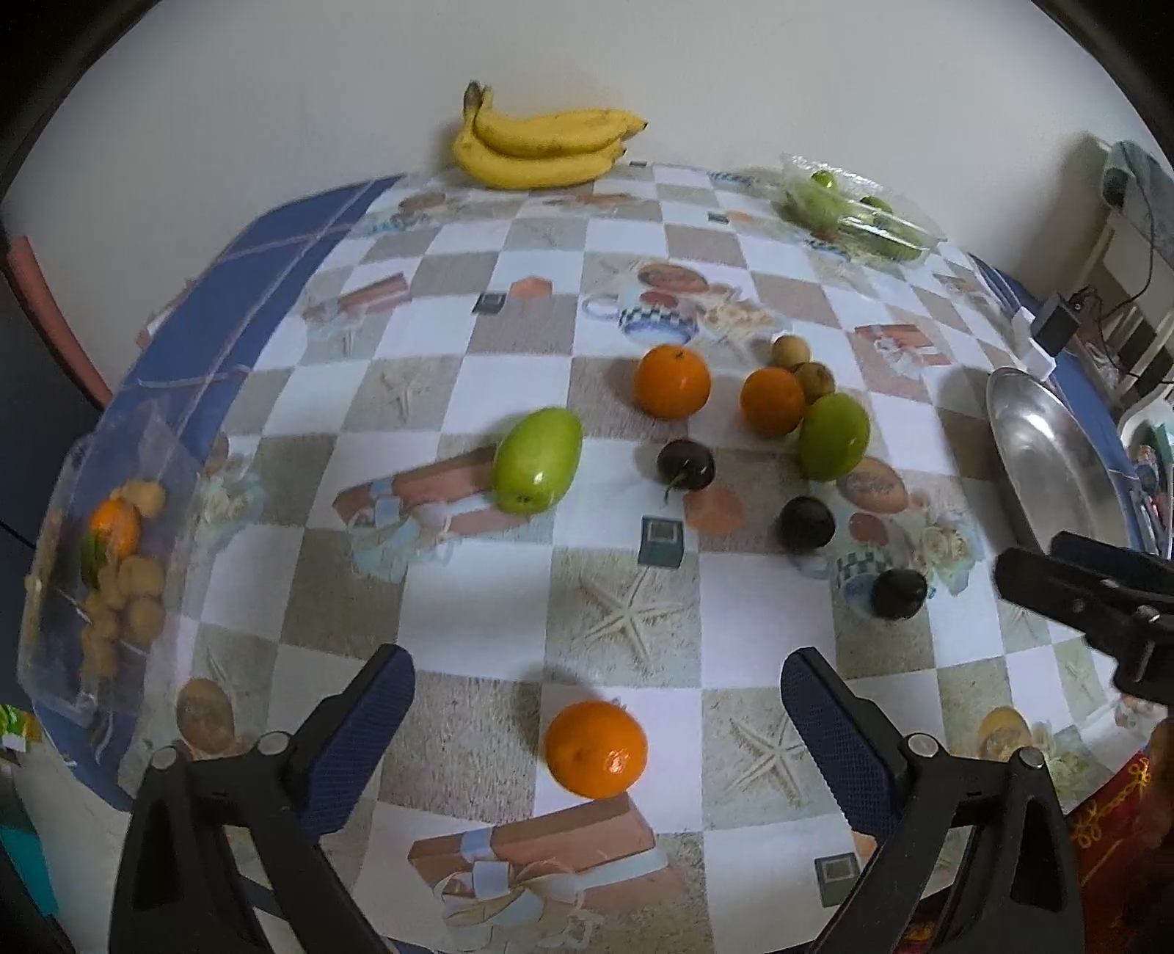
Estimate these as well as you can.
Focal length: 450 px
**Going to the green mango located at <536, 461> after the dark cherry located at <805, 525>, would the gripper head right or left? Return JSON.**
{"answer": "left"}

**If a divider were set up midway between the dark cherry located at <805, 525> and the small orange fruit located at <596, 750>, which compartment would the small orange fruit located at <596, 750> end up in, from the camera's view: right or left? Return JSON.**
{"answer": "left"}

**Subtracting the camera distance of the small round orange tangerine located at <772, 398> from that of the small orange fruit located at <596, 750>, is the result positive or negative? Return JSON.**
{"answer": "negative"}

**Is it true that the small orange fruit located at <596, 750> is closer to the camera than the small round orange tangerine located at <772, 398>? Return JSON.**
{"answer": "yes"}

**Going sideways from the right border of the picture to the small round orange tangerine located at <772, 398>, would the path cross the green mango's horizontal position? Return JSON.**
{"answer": "no"}

